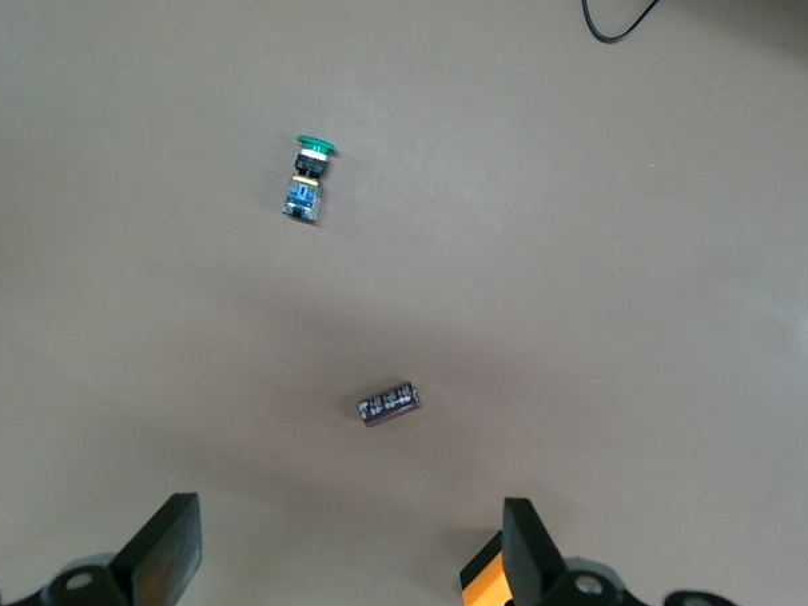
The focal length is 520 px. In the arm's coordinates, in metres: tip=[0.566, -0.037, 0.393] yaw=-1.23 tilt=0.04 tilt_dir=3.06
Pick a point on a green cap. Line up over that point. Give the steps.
Green cap: at (321, 146)
Spot straight below the gripper: (382, 323)
Offset right in the image ≈ -0.057 m
Offset up in the image ≈ 0.178 m
Image right, in the arm's axes = (cos(yaw), sin(yaw)) = (cos(-1.23), sin(-1.23)) = (0.334, -0.942)
Image up, in the arm's axes = (-sin(yaw), cos(yaw)) = (0.942, 0.334)
Move = offset right × image right + offset up × image up = -0.057 × (0.334, -0.942) + 0.178 × (0.942, 0.334) = (0.149, 0.113) m
Goal = tip + move = (0.566, -0.037) + (0.149, 0.113) = (0.715, 0.076) m
Length of the move = √(0.149² + 0.113²) = 0.187 m
Lined up before the move (within 0.02 m)? 0.187 ≥ 0.02, so no
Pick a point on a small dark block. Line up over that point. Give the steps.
Small dark block: at (397, 401)
Spot straight below the gripper: (382, 323)
Offset right in the image ≈ 0.015 m
Offset up in the image ≈ -0.082 m
Image right, in the arm's axes = (cos(yaw), sin(yaw)) = (cos(-1.23), sin(-1.23)) = (0.334, -0.942)
Image up, in the arm's axes = (-sin(yaw), cos(yaw)) = (0.942, 0.334)
Move = offset right × image right + offset up × image up = 0.015 × (0.334, -0.942) + (-0.082) × (0.942, 0.334) = (-0.072, -0.042) m
Goal = tip + move = (0.566, -0.037) + (-0.072, -0.042) = (0.494, -0.079) m
Length of the move = √((-0.072)² + (-0.042)²) = 0.083 m
Lined up before the move (within 0.02 m)? 0.083 ≥ 0.02, so no
